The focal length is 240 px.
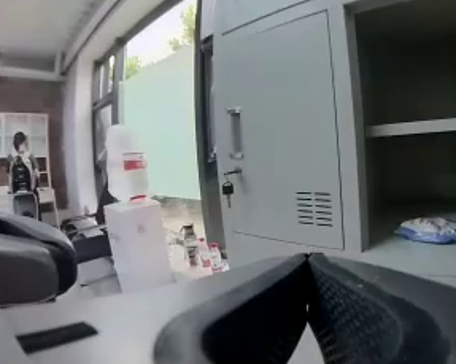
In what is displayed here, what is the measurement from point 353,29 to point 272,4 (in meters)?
0.178

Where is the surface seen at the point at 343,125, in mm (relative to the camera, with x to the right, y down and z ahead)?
(175, -86, 331)

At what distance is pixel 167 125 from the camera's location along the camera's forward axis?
2062 mm

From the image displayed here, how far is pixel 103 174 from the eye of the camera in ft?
10.844

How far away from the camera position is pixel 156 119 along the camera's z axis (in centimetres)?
219.0

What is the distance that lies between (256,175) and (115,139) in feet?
4.197

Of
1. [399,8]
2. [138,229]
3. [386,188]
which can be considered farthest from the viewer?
[138,229]

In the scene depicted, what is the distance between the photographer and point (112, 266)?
2291mm

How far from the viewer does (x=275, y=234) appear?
1.535ft

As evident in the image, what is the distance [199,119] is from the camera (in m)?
1.674

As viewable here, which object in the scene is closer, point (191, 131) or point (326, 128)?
point (326, 128)

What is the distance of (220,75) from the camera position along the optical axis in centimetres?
50.9

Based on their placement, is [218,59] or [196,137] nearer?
[218,59]

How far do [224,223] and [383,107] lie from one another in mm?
556

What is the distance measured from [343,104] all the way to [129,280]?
5.456ft

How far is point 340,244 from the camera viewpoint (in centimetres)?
37.2

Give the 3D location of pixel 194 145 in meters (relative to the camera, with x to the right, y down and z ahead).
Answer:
(-0.250, -0.264, 1.831)

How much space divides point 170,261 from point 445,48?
6.241 feet

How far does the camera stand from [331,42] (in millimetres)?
318

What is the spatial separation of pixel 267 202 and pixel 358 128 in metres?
0.224

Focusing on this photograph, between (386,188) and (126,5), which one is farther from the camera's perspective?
(126,5)

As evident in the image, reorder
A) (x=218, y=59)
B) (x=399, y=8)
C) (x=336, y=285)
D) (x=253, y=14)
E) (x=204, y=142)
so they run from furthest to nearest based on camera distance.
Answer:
(x=204, y=142) > (x=218, y=59) > (x=253, y=14) > (x=399, y=8) > (x=336, y=285)

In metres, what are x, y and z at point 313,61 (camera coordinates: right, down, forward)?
(0.133, -0.200, 0.347)
